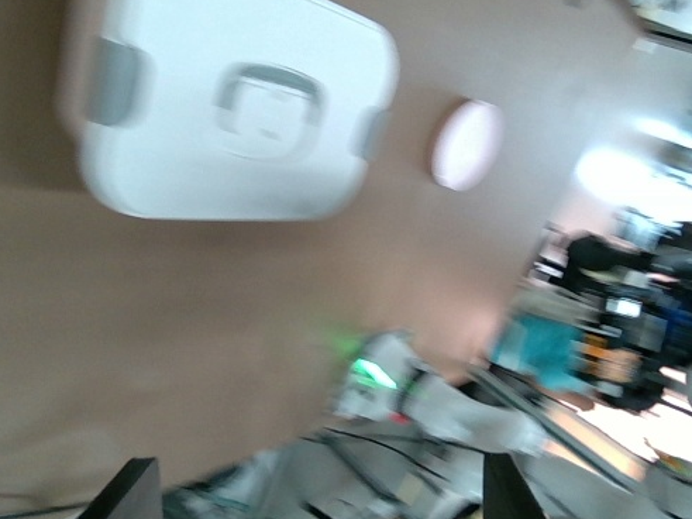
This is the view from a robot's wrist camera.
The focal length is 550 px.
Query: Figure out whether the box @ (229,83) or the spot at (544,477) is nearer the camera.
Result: box @ (229,83)
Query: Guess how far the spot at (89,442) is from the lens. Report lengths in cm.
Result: 81.0
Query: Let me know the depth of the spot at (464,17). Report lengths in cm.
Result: 92.8
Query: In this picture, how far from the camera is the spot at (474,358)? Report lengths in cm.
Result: 181.5
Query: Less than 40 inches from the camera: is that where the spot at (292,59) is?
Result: Yes.
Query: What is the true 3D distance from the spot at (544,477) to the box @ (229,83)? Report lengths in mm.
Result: 890
